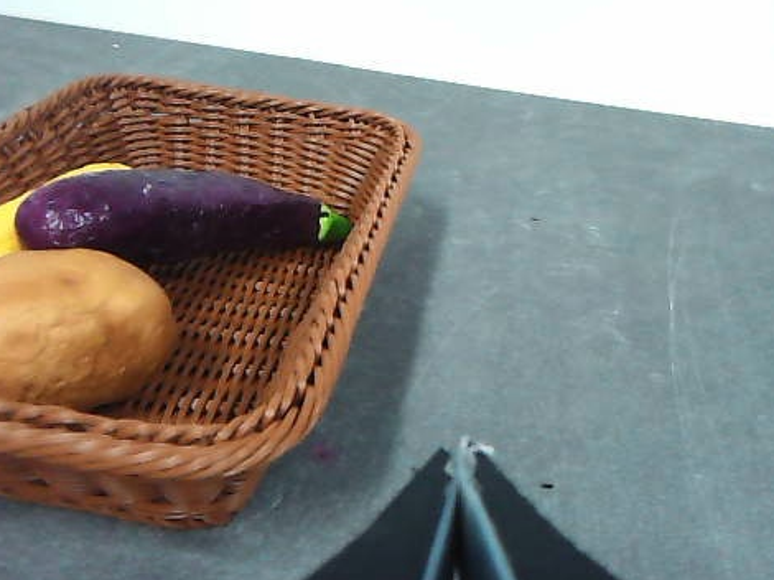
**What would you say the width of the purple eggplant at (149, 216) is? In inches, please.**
1.5 in

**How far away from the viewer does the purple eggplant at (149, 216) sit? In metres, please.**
0.287 m

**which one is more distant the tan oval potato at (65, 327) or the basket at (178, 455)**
the tan oval potato

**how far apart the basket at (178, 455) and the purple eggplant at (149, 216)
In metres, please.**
0.126 m

